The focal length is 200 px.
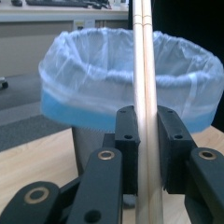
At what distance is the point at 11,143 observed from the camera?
1.353 m

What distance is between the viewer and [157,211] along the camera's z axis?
0.086 m

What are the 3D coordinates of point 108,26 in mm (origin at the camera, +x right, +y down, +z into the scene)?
(-24, -685, 1627)

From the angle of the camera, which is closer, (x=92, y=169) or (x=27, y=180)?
(x=92, y=169)

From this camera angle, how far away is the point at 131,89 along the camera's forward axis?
210 millimetres

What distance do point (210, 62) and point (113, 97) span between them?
0.534 ft

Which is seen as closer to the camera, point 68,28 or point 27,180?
point 27,180

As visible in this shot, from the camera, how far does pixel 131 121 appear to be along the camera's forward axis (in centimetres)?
9.2

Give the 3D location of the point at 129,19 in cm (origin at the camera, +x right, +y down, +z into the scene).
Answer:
(13.0, -68.8, 149.1)

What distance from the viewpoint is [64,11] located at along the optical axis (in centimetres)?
141.0

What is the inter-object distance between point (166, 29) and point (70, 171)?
1399mm

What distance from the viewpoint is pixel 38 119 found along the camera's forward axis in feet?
5.214

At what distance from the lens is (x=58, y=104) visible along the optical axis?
22.9 cm

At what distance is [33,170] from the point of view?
0.439 metres

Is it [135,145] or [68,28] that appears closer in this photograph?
[135,145]

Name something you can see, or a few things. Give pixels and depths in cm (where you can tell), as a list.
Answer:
- chopsticks (144,70): 12.6 cm
- bin (131,79)

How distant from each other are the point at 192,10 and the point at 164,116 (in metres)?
1.483

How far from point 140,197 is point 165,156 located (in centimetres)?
2.2
